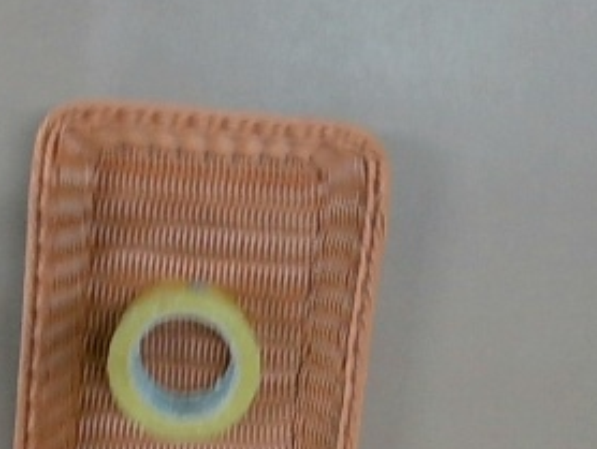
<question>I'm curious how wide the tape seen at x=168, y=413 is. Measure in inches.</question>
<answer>4.2 inches</answer>
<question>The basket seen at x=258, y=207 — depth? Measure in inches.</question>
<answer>24.9 inches</answer>
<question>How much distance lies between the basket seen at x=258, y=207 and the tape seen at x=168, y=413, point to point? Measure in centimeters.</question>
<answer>16.7 centimeters</answer>
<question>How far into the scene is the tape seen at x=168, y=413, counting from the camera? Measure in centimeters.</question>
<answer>60.4 centimeters</answer>
